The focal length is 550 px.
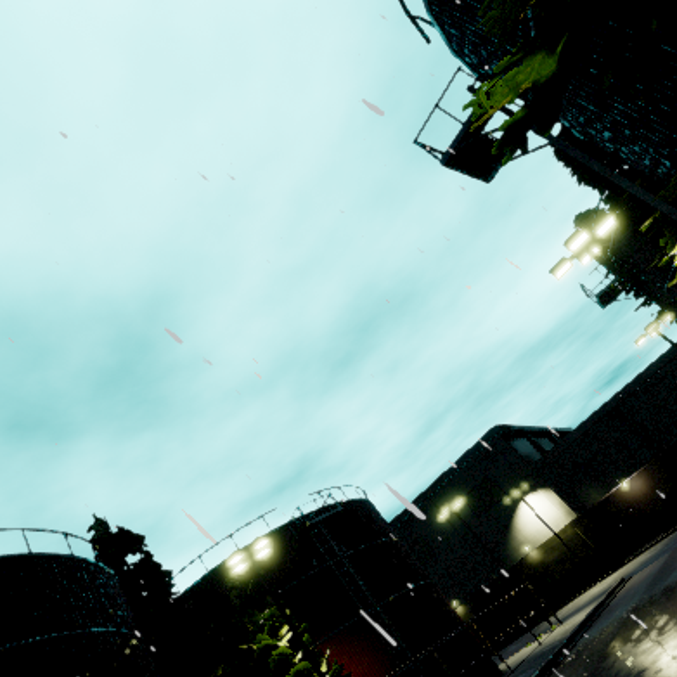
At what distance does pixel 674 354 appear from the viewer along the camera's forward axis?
50.4m

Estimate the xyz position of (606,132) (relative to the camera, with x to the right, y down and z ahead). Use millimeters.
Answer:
(4804, -3683, 11855)

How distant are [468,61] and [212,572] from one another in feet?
84.1

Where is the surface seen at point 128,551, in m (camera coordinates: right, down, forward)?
(-10.87, 11.04, 25.94)

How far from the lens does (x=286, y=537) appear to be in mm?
29532

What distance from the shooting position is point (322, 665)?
22522mm

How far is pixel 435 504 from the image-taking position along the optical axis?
195 ft

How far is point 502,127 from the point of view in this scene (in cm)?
346

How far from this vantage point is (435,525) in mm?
59310

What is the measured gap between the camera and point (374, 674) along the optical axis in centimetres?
2561

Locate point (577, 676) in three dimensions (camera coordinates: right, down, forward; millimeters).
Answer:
(7293, 10734, 17558)

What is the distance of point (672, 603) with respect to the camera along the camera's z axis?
62.4ft

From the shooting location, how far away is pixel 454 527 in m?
58.2
